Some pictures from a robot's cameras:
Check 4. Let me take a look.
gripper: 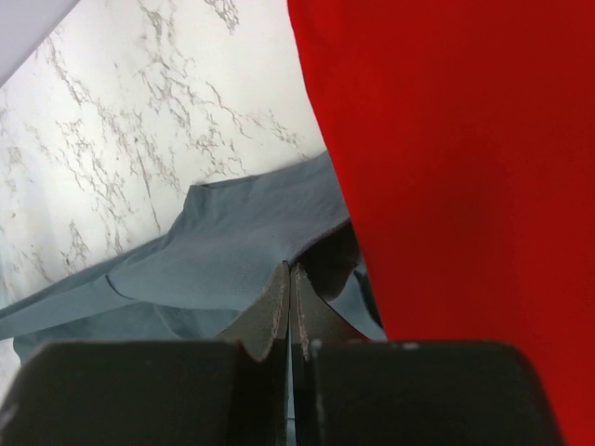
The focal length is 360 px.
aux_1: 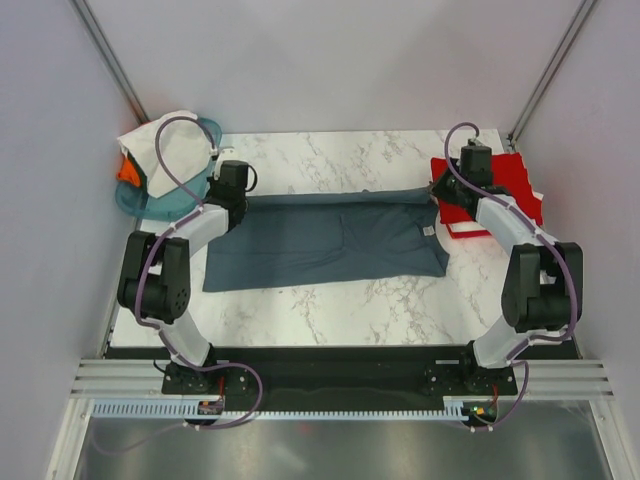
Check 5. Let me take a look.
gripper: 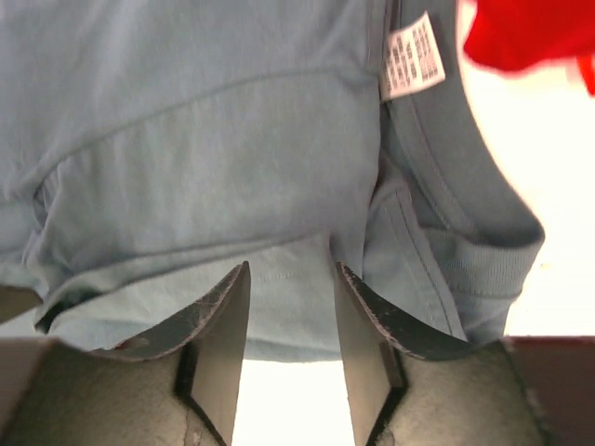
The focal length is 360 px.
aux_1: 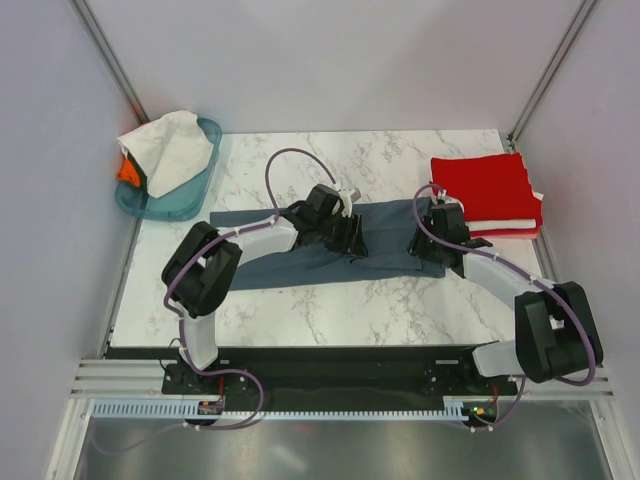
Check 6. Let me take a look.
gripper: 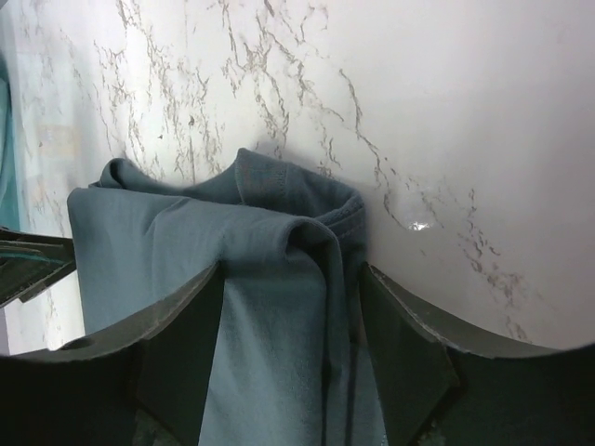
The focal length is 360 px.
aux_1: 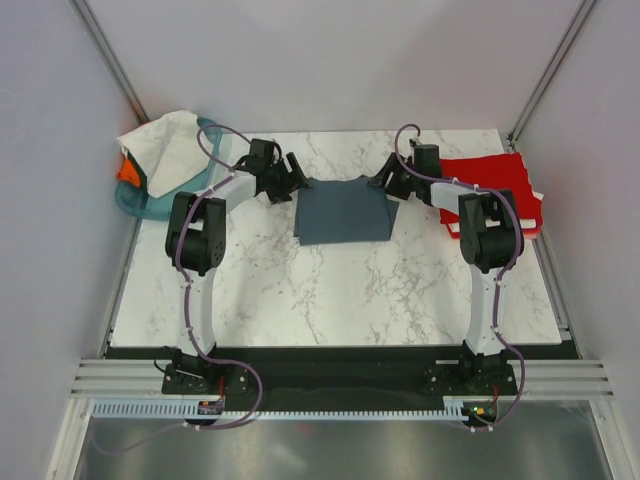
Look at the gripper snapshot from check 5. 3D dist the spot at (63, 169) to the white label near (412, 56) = 20.9 cm.
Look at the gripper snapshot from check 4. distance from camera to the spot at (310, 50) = 14.8 cm.
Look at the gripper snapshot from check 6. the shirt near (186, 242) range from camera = 17.9 cm.
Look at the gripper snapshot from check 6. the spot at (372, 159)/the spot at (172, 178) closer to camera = The spot at (372, 159).
